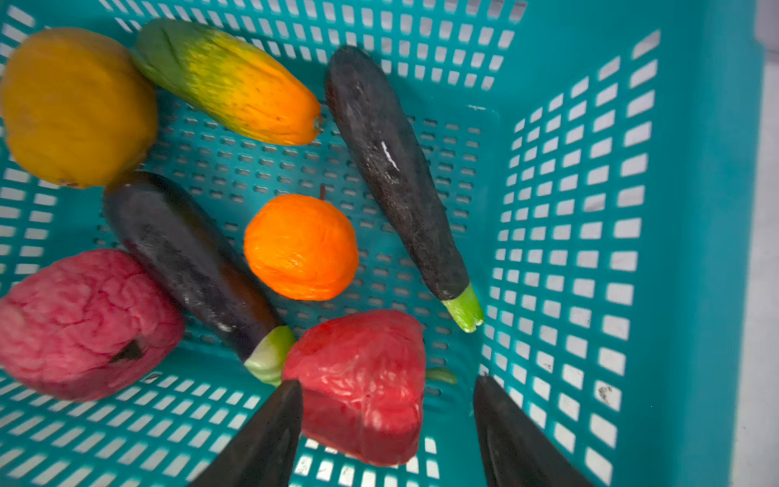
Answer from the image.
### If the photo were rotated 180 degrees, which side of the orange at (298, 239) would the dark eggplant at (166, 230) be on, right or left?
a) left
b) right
b

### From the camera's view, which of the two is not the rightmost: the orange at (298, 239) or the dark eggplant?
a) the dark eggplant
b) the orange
a

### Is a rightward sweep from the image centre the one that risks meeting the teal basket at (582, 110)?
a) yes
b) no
a

